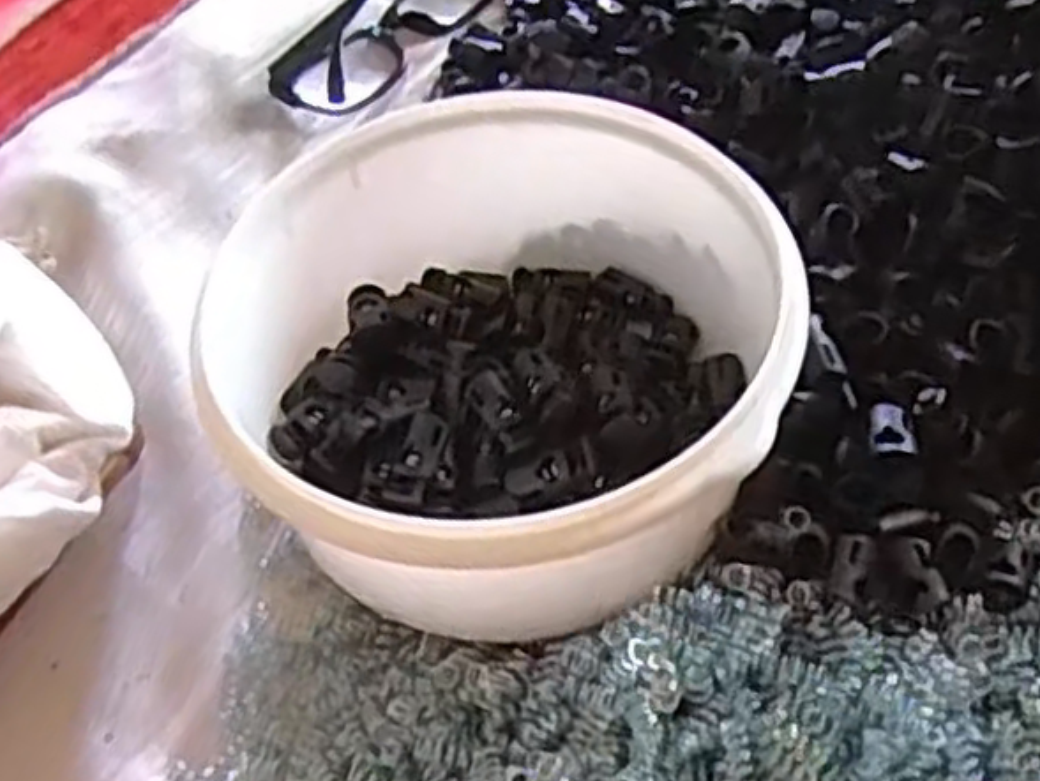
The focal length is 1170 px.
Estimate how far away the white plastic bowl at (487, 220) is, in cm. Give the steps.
Edge pixels: (188, 347), (809, 347)
Actual span: about 18.5 cm
Span in pixels = 809 - 188 = 621 px
Distance = focal length * actual span / span in pixels = 1170 * 18.5 / 621 = 34.9 cm
